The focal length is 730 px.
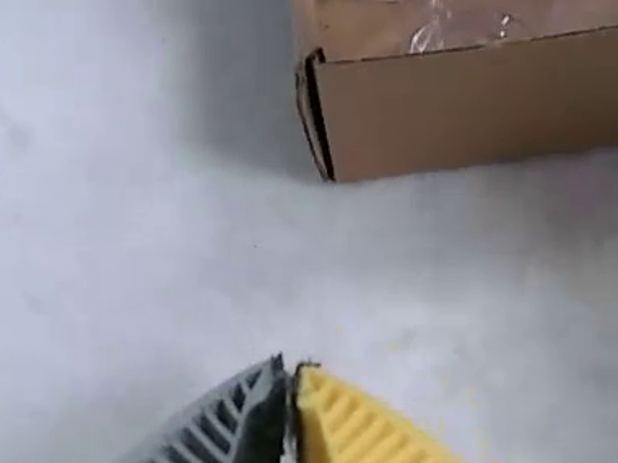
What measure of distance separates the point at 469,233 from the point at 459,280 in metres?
0.014

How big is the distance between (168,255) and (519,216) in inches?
3.71

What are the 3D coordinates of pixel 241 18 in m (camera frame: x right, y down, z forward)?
(-0.021, -0.066, 0.232)

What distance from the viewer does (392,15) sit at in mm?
230

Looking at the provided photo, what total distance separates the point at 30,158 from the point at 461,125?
126 millimetres

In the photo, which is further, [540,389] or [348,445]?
[540,389]

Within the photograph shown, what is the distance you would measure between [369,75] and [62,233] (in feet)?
0.335

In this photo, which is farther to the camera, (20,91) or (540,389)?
(20,91)

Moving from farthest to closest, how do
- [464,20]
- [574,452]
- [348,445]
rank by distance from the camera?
[464,20] > [574,452] > [348,445]

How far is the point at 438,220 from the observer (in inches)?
7.63

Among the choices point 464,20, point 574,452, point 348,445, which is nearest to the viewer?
point 348,445

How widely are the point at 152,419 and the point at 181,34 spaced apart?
0.393ft

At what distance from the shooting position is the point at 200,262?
0.648ft

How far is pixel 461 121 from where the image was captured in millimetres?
176

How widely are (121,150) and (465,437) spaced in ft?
0.413

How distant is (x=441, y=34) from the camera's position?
0.226m

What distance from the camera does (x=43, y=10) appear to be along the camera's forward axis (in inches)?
9.72

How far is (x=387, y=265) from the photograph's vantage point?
0.190 m

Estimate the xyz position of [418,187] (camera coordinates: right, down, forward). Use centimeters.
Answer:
(3.0, -1.2, 19.9)

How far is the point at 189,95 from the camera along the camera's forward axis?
0.222 metres

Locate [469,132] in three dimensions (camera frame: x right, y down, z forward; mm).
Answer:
(40, -25, 181)

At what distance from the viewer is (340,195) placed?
0.201 m

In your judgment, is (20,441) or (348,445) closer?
(348,445)
